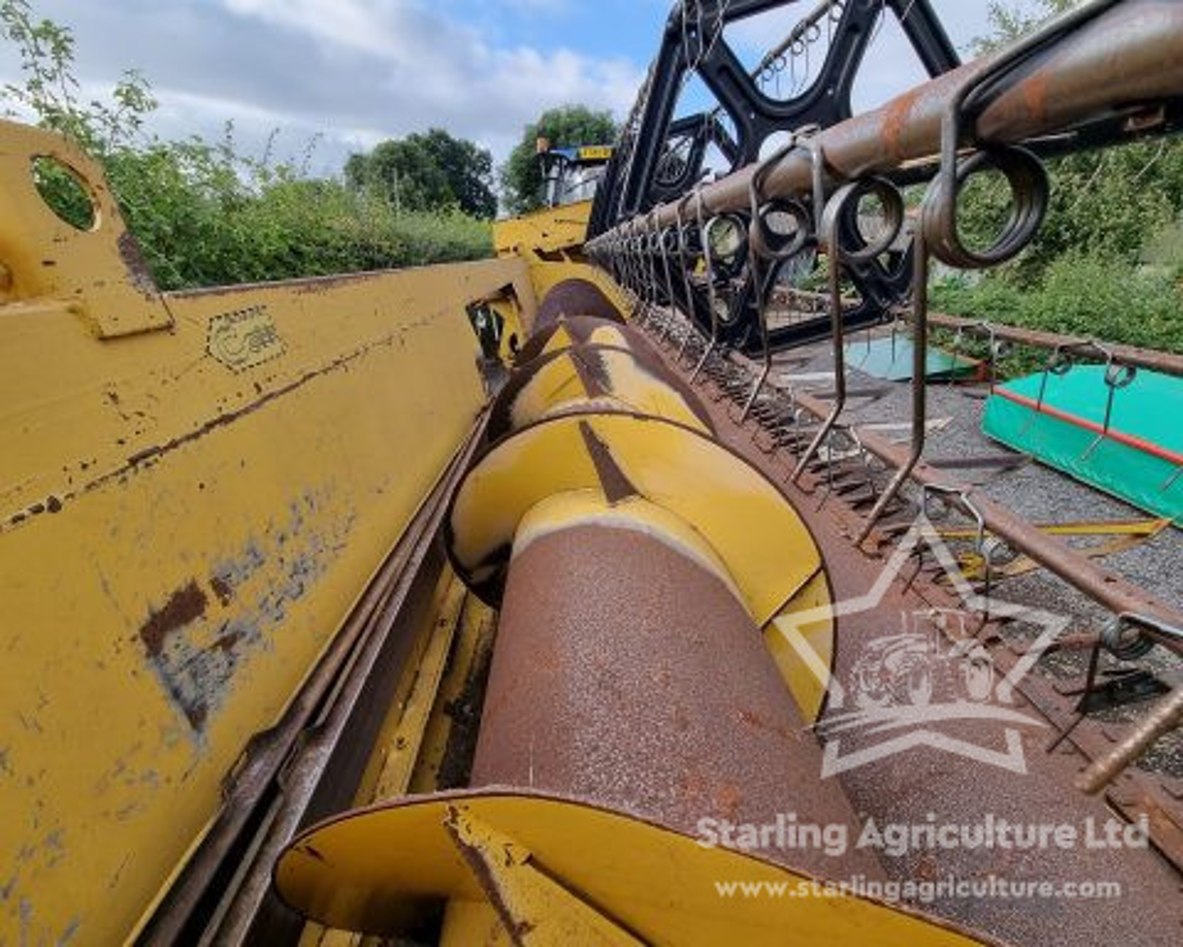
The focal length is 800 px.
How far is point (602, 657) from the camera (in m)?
0.834
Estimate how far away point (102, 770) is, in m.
0.799
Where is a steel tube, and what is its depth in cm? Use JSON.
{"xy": [644, 691], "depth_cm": 79.4}
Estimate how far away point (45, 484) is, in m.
0.791
